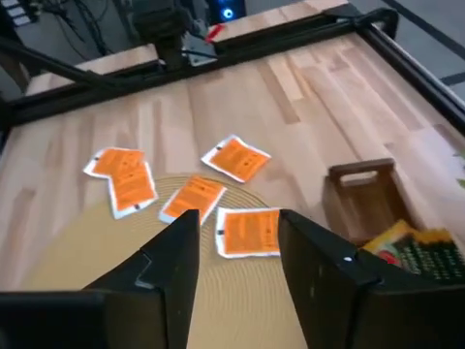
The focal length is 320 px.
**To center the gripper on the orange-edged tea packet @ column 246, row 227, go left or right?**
right

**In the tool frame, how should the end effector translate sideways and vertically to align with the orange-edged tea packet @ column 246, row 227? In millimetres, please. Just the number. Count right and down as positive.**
(28, 143)

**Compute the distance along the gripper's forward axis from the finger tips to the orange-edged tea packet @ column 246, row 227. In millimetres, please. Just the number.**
241

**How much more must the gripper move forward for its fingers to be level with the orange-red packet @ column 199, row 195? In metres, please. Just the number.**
0.298

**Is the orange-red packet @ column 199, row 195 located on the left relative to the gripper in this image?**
Yes

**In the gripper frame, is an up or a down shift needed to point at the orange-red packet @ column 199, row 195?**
down

